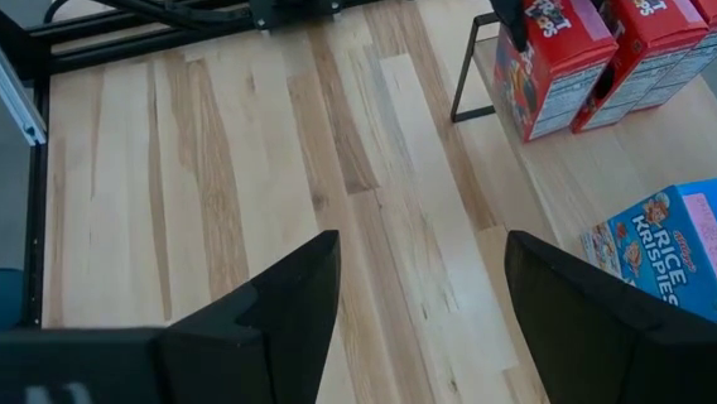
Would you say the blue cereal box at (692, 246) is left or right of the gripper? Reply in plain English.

From the hand's current position, the blue cereal box at (692, 246) is to the right.

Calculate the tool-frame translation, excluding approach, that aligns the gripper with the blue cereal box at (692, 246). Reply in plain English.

The sideways and vertical offset from the gripper's axis to the blue cereal box at (692, 246) is 14.9 centimetres right and 5.2 centimetres down.

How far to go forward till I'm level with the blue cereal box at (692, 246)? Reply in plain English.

Along where the gripper points, the separation between its tips and the blue cereal box at (692, 246) is 9.0 centimetres.

